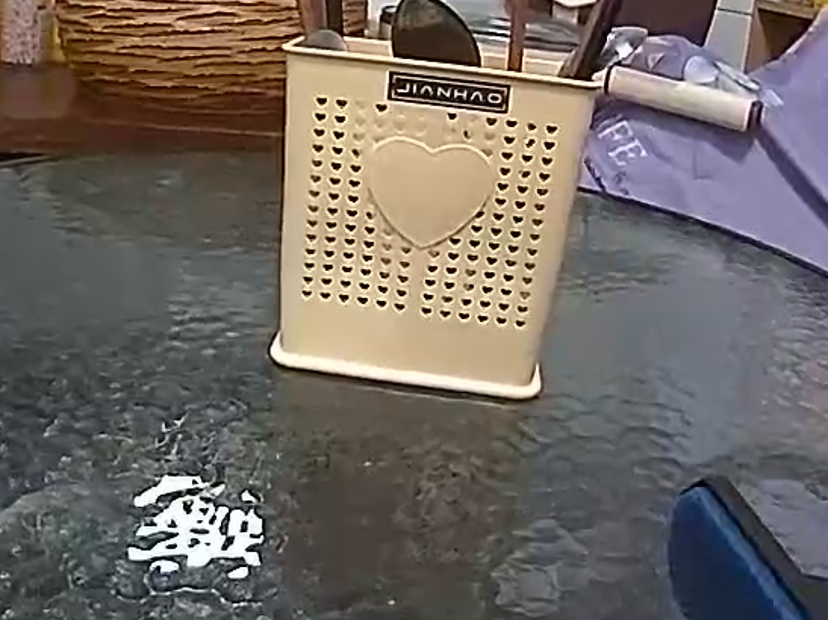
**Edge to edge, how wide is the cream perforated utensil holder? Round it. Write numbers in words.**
thirteen centimetres

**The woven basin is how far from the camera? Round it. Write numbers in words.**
ninety-seven centimetres

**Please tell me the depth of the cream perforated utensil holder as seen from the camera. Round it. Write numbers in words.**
forty-one centimetres

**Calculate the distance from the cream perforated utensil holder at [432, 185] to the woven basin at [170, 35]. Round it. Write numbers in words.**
sixty-two centimetres

